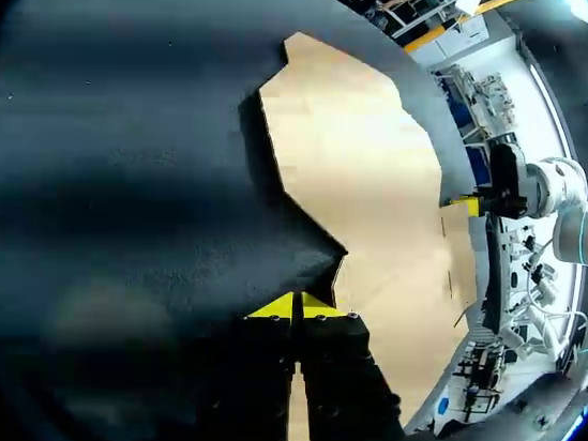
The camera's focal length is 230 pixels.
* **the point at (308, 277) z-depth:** 12 centimetres
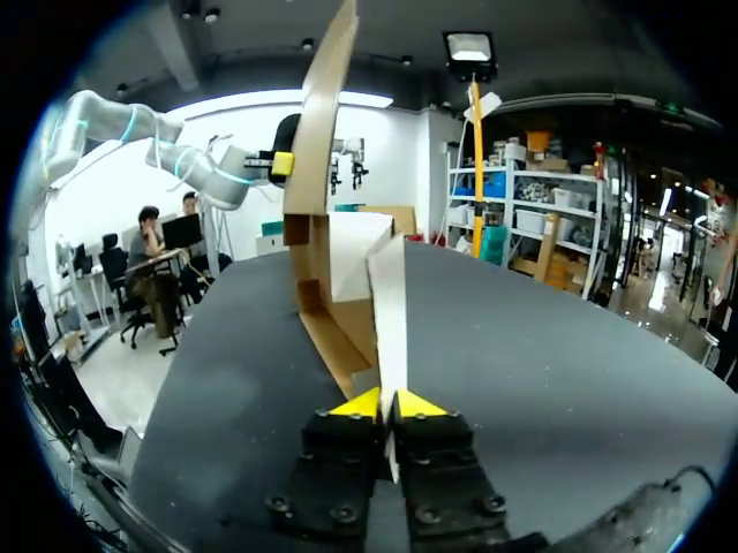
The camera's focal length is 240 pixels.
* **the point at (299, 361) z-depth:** 23 centimetres
